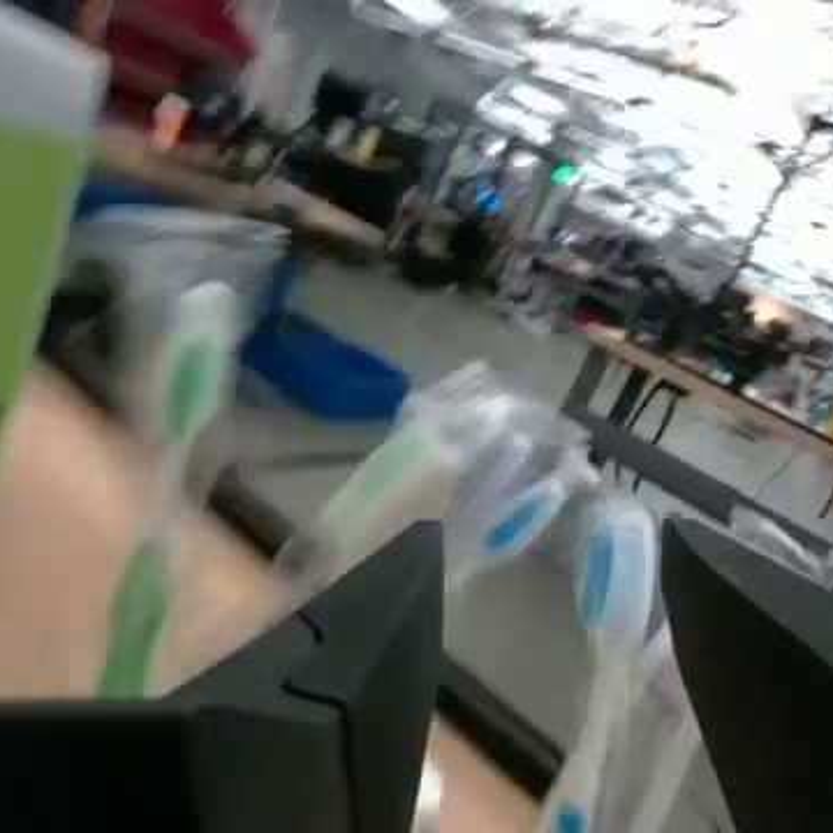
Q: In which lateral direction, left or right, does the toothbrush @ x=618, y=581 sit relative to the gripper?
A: Right.
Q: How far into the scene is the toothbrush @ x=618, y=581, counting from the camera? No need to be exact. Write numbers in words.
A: Six inches.
